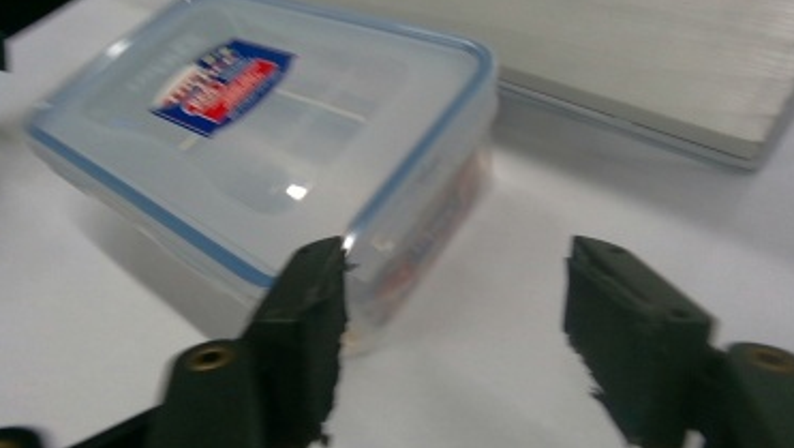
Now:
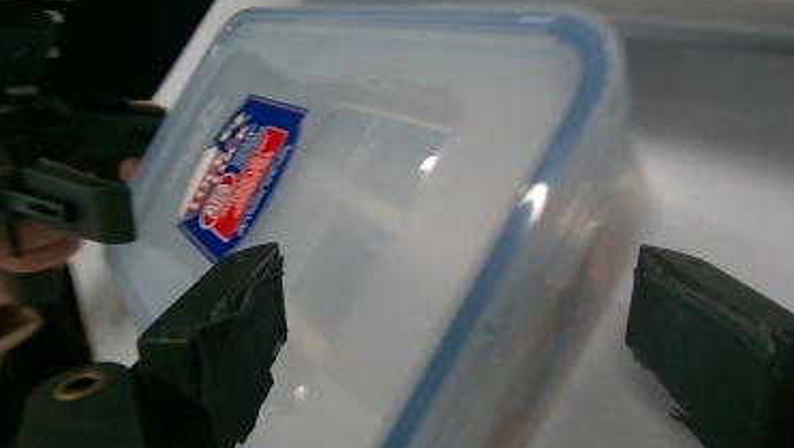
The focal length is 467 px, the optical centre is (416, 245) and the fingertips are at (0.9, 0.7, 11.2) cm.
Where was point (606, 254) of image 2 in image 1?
[468, 180]
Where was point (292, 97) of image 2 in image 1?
[278, 45]
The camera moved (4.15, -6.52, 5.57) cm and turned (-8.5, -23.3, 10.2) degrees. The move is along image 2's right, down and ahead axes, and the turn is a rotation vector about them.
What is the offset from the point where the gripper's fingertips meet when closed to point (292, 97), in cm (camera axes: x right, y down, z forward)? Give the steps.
Same point in image 1: (278, 45)
Lens distortion: small
Without the rotation = (278, 45) rotated by (8.5, 23.3, -10.2) degrees = (428, -18)
Disparity in x = 428 - 292 = 136 px
Pixels from centre = 428 - 416 = 12 px
Depth = (focal length · move right - pixels from centre · move ahead) / disparity = (467 · 4.15 - 12 · 5.57) / 136 = (1938.05 - 66.84) / 136 = 1871.21 / 136 = 13.8 cm
Right of the camera = (x - centre x) · depth / focal length = (292 - 416) · 13.8 / 467 = -3.7 cm
Down from the camera = (y - centre y) · depth / focal length = (97 - 245) · 13.8 / 467 = -4.4 cm
From the fingertips = (right, down, depth) - fingertips = (-3.7, -4.4, 13.8) - (0.9, 0.7, 11.2) = (-4.6, -5.1, 2.6) cm
Is that point where the fingertips would close? no
